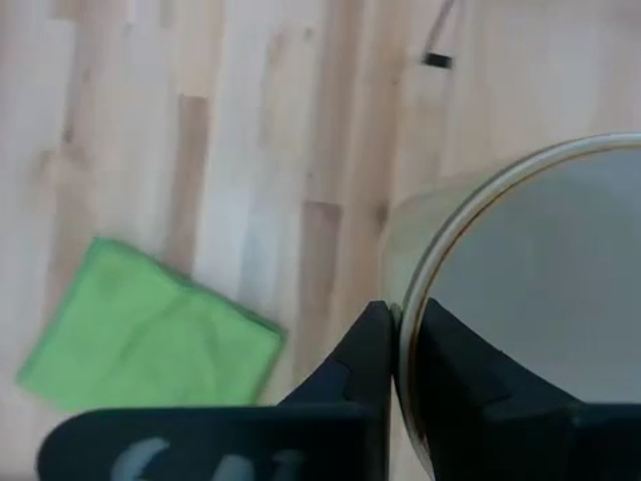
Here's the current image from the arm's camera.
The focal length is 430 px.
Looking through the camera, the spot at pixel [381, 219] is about 0.406 meters away.
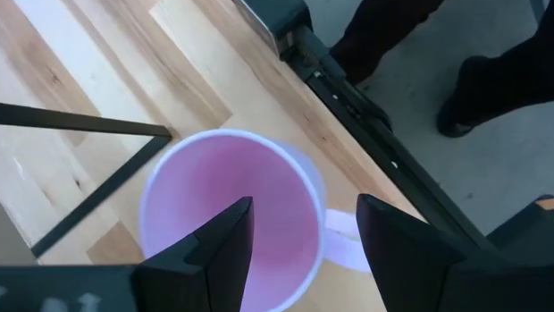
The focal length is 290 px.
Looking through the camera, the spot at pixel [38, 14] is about 0.253 meters away.
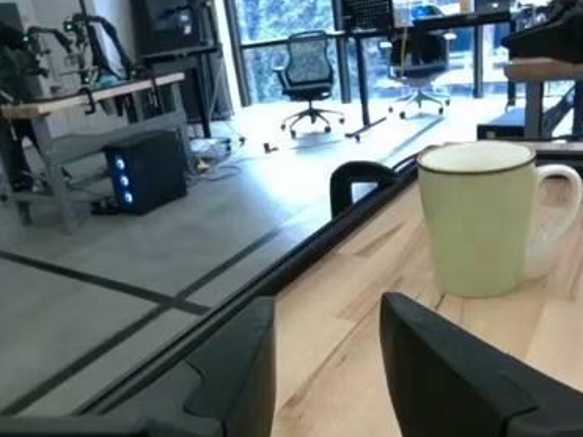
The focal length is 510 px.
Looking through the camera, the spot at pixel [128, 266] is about 2.665 meters away.
